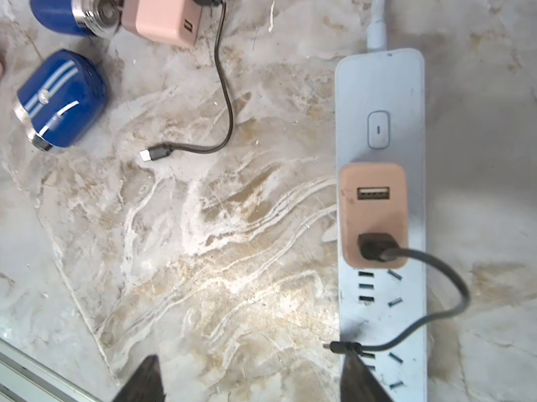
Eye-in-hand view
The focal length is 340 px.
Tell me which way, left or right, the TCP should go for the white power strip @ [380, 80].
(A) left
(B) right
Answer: (B) right
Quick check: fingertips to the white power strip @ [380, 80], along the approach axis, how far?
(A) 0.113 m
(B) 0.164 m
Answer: (A) 0.113 m
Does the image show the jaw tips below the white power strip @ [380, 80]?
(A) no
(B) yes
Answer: (B) yes
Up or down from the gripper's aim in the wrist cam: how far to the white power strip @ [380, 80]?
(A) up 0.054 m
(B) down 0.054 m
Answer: (A) up 0.054 m
